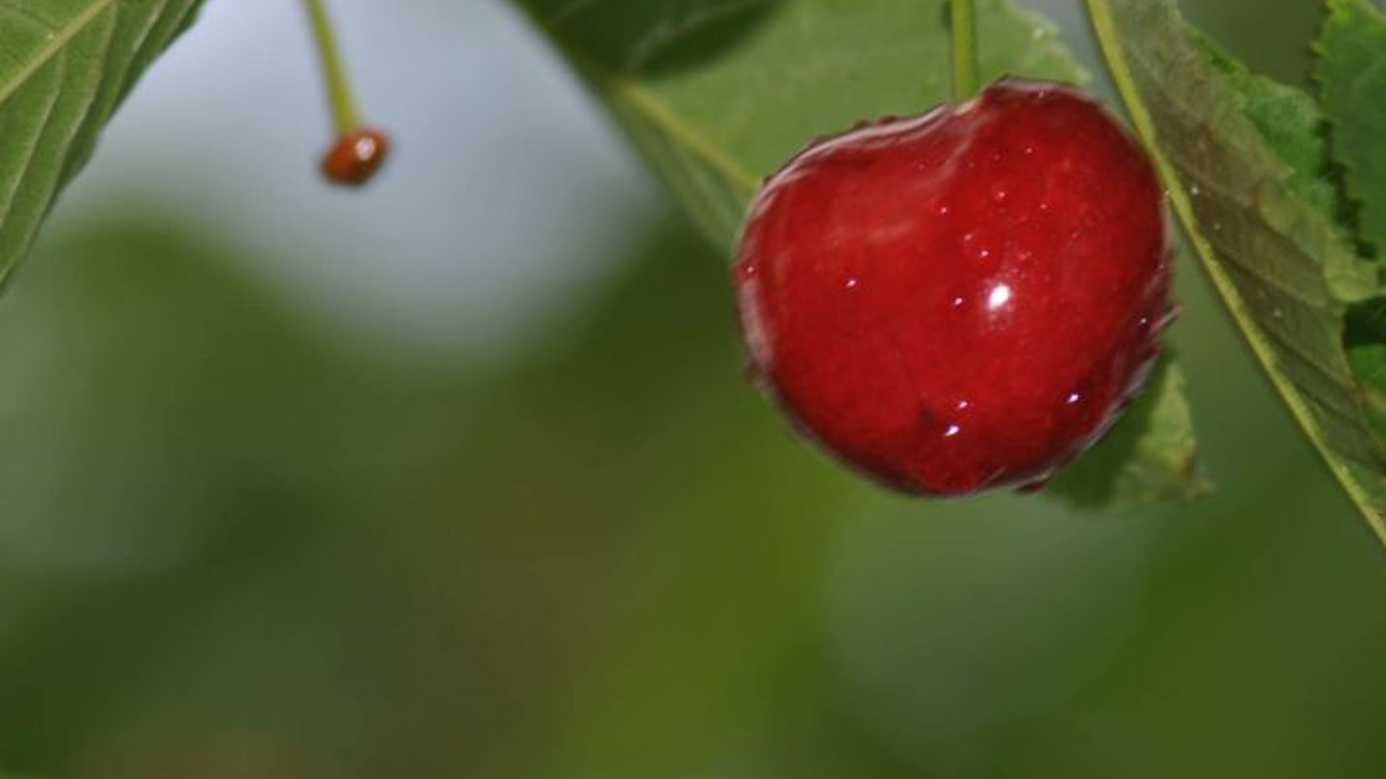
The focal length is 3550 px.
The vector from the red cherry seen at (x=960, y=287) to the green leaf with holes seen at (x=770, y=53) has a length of two inches.
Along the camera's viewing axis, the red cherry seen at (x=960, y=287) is six inches out.
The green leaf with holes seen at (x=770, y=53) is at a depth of eight inches.
